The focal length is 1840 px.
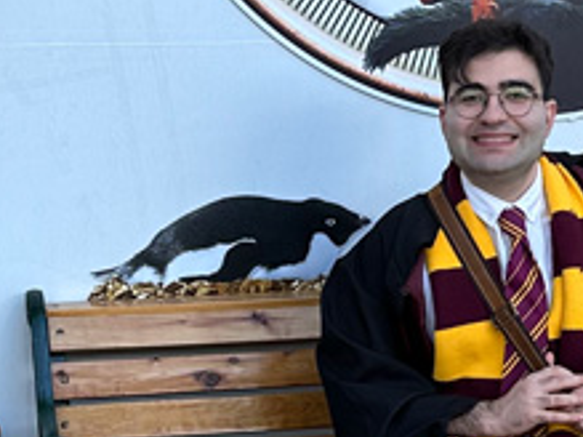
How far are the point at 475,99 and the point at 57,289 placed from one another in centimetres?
94

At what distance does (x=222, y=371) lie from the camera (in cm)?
359

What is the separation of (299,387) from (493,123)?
27.4 inches

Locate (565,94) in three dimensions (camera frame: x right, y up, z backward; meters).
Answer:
(0.56, 0.25, -3.75)

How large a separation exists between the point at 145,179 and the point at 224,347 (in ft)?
1.21

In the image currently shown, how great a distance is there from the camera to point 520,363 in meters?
3.27

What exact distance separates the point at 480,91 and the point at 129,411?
36.1 inches

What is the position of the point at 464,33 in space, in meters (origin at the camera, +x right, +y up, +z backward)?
(0.32, 0.34, -3.34)

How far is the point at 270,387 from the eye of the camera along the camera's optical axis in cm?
361

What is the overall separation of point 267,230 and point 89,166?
0.38m

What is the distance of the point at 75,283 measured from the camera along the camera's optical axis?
367 cm

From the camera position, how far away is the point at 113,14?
3.60 metres

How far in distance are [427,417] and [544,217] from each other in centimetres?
44

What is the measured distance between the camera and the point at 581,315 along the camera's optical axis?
3.28 m

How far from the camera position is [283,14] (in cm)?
364

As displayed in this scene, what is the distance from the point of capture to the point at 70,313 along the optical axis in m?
3.58

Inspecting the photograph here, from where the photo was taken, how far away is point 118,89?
3625mm

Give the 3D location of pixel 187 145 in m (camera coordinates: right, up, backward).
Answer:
(-0.20, 0.15, -3.66)
